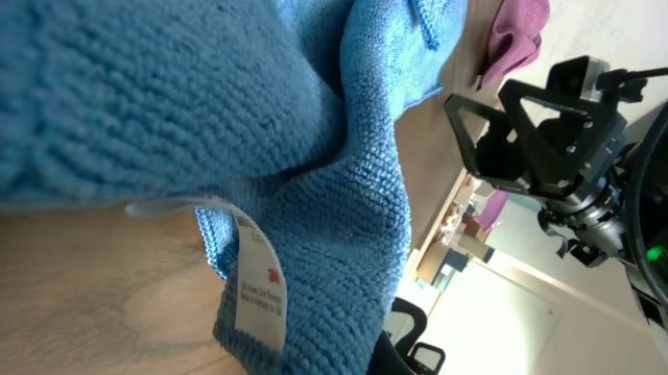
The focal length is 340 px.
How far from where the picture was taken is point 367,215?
88 millimetres

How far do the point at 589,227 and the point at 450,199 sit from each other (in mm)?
1009

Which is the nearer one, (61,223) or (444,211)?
(61,223)

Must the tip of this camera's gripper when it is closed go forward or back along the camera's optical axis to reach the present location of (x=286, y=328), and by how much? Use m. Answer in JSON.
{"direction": "back", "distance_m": 0.027}

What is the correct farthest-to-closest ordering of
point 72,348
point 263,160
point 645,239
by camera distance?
point 645,239, point 72,348, point 263,160

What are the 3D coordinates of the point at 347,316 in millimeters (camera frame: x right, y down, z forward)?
(2, 26, 68)

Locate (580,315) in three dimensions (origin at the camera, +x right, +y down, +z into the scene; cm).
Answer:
(224.0, 116.5, 307.3)

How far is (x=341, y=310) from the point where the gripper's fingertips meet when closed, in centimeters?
2.8

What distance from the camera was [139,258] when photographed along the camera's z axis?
0.105m

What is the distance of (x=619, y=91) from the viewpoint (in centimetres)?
27.4

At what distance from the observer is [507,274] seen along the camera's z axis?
339.3 cm

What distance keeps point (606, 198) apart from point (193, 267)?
0.303 metres

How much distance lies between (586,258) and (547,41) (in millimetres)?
716

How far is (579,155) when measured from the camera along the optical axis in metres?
0.230

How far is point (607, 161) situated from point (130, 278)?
0.297m

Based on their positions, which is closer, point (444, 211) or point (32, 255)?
point (32, 255)

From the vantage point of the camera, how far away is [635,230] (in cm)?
26.5

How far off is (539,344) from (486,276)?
2.360 feet

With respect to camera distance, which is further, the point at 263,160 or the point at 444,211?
the point at 444,211

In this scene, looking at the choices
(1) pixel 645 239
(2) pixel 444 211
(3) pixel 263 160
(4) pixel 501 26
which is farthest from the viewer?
(2) pixel 444 211

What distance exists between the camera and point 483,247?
5.930 feet

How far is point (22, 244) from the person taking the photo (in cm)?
7.4

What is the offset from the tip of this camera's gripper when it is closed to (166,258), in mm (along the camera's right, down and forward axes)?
(-57, -9, 21)

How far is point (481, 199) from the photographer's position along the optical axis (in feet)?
4.551

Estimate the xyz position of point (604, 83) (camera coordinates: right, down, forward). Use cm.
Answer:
(22.1, -8.6, 27.5)

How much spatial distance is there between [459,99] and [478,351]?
351.1 centimetres

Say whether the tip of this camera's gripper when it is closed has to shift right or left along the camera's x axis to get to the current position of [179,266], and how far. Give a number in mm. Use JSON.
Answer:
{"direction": "left", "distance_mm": 57}
